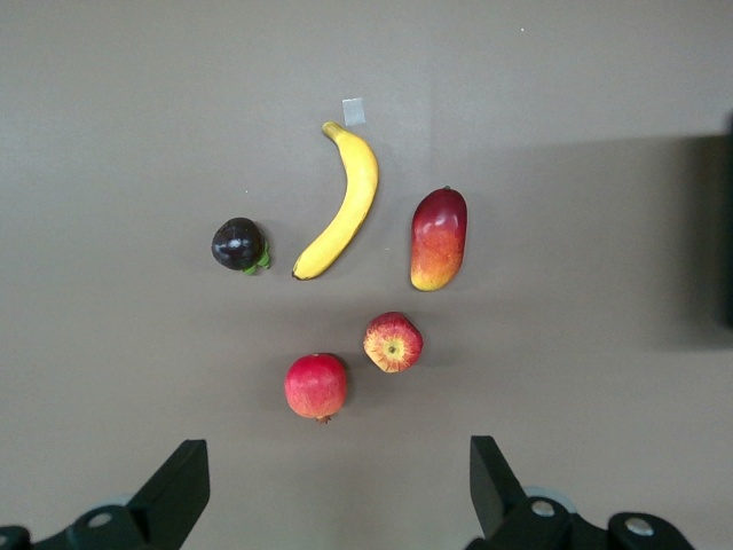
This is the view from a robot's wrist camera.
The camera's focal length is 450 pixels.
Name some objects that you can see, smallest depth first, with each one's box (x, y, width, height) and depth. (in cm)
1. yellow banana: [292, 121, 86, 159]; 50.3 cm
2. red apple: [363, 312, 60, 62]; 51.4 cm
3. red pomegranate: [284, 353, 63, 71]; 52.3 cm

